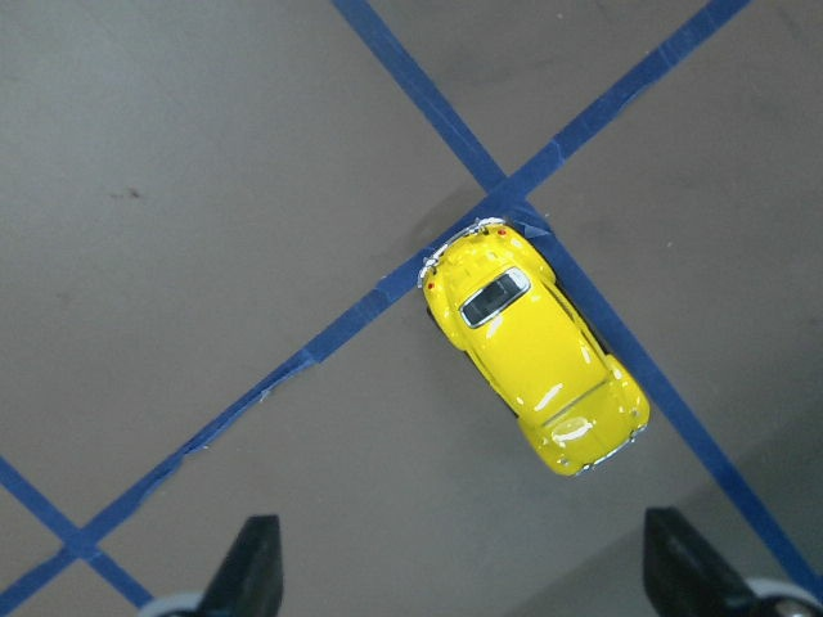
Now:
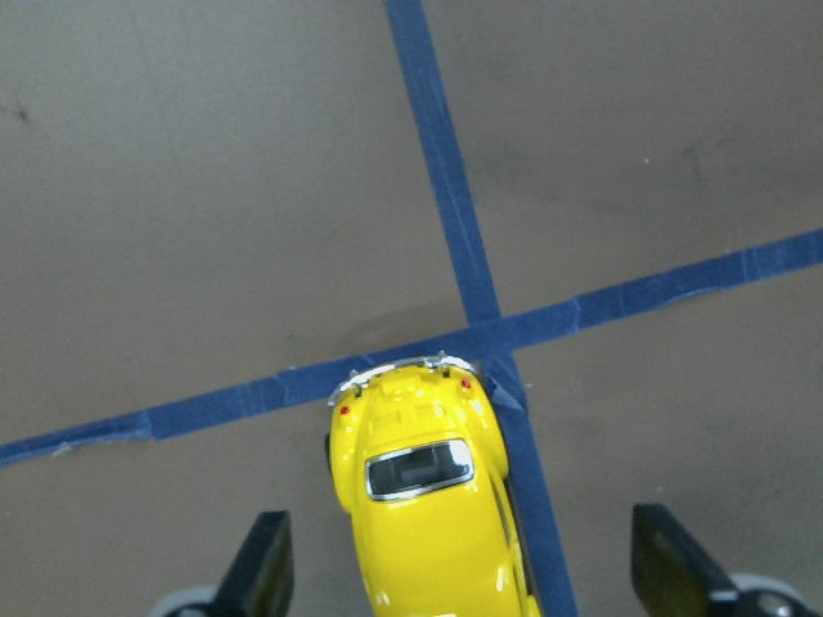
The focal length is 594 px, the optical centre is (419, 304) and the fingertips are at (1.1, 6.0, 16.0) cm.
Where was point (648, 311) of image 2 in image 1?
[609, 123]
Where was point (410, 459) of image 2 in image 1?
[485, 294]
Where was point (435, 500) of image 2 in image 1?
[512, 311]
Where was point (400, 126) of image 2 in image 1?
[378, 78]
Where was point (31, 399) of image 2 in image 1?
[229, 372]
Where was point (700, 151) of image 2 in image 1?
out of view
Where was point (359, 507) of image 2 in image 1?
[467, 338]
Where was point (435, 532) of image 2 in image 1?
[522, 331]
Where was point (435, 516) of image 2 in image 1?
[516, 321]
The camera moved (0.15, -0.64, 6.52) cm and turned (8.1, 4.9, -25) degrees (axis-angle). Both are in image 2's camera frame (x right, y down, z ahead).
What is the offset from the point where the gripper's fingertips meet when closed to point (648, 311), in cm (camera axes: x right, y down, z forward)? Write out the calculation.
Match in image 1: (609, 123)
Lens distortion: small
With the camera's turn undone = (609, 123) rotated by (-8.1, -4.9, 25) degrees = (590, 293)
Parallax in x = 590 - 648 = -58 px
Pixels from centre = 590 - 419 = 171 px
Depth = (focal length × move right - pixels from centre × move ahead) / parallax = (594 × 0.15 - 171 × 6.52) / (-58) = (89.1 - 1114.92) / (-58) = -1025.82 / (-58) = 17.7 cm
Right of the camera = (x - centre x) × depth / focal length = (648 - 419) × 17.7 / 594 = 6.8 cm
Down from the camera = (y - centre y) × depth / focal length = (311 - 304) × 17.7 / 594 = 0.2 cm
Offset = (right, down, depth) - fingertips = (6.8, 0.2, 17.7) - (1.1, 6.0, 16.0) = (5.7, -5.8, 1.7) cm
Between the fingers? no
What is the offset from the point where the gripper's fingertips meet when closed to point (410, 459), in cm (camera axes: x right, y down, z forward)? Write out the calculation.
Match in image 1: (485, 294)
Lens distortion: small
With the camera's turn undone = (485, 294) rotated by (-8.1, -4.9, 25) degrees = (416, 394)
Parallax in y = 394 - 459 = -65 px
Pixels from centre = 394 - 304 = 90 px
Depth = (focal length × move down - pixels from centre × move ahead) / parallax = (594 × (-0.64) - 90 × 6.52) / (-65) = (-380.16 - 586.8) / (-65) = -966.96 / (-65) = 14.9 cm
Right of the camera = (x - centre x) × depth / focal length = (410 - 419) × 14.9 / 594 = -0.2 cm
Down from the camera = (y - centre y) × depth / focal length = (459 - 304) × 14.9 / 594 = 3.9 cm
Offset = (right, down, depth) - fingertips = (-0.2, 3.9, 14.9) - (1.1, 6.0, 16.0) = (-1.3, -2.1, -1.1) cm
Between the fingers? no
